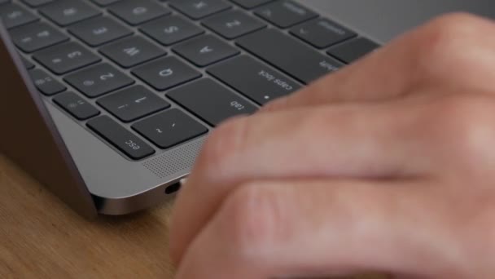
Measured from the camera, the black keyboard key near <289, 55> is 0.441 m away.
